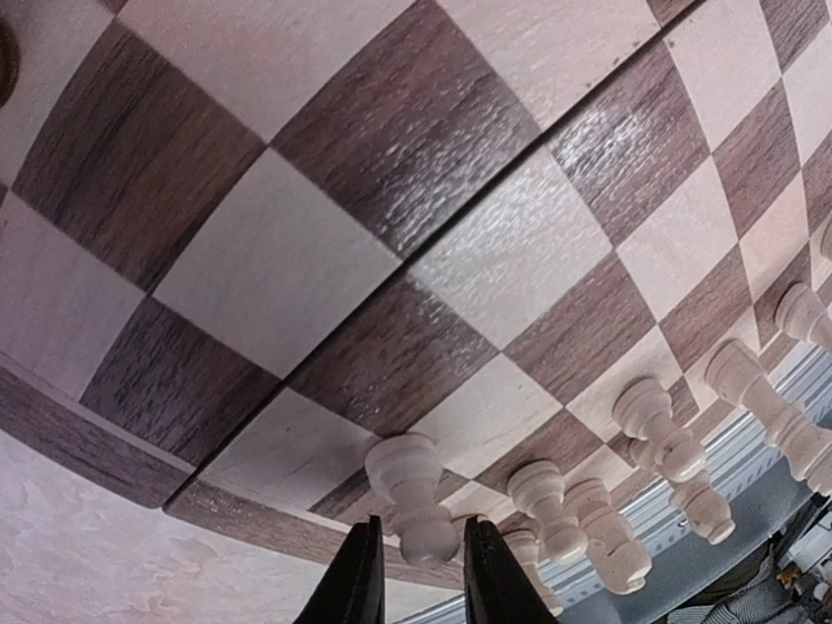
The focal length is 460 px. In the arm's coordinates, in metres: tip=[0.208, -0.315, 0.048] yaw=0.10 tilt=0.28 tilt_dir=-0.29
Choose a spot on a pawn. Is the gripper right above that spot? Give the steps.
Pawn: at (403, 467)
Spot straight below the gripper: (405, 486)
Offset right in the picture ≈ -0.002 m
Offset up in the picture ≈ 0.018 m
Picture right, in the arm's axes = (cos(yaw), sin(yaw)) = (cos(0.10), sin(0.10)) = (0.995, 0.100)
Picture up, in the arm's axes = (-sin(yaw), cos(yaw)) = (-0.100, 0.995)
Move = offset right · picture right + offset up · picture up = -0.002 · (0.995, 0.100) + 0.018 · (-0.100, 0.995) = (-0.004, 0.018) m
New position = tip + move = (0.208, -0.315) + (-0.004, 0.018) = (0.204, -0.297) m
Length of the move = √((-0.004)² + 0.018²) = 0.018 m
Lined up (within 0.02 m)? 0.018 < 0.02, so yes
